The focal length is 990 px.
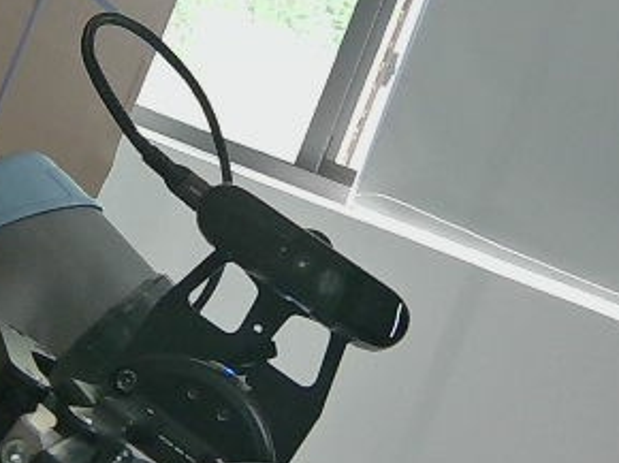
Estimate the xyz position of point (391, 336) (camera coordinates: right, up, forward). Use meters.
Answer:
(0.030, -0.038, 0.373)

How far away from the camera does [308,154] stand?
2.759 metres

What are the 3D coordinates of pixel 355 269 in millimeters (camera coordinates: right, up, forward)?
(16, -14, 369)

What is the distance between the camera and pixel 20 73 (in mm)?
1023

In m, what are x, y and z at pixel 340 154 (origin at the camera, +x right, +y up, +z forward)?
(0.085, 0.213, 2.751)

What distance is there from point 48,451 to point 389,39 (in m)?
2.548

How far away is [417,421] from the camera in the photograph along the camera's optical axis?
8.063ft

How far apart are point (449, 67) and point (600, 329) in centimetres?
71.5

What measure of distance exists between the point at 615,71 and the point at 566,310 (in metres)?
0.580

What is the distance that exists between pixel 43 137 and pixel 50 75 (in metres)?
0.086

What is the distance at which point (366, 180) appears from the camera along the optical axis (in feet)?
8.277

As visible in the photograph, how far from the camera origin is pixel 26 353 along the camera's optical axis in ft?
0.971

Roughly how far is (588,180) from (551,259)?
0.678 feet

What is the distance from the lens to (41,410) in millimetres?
274

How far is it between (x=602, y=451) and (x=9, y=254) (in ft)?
6.912

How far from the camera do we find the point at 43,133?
1.140 metres

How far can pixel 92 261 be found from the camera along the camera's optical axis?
53.1 cm

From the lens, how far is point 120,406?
32.4cm
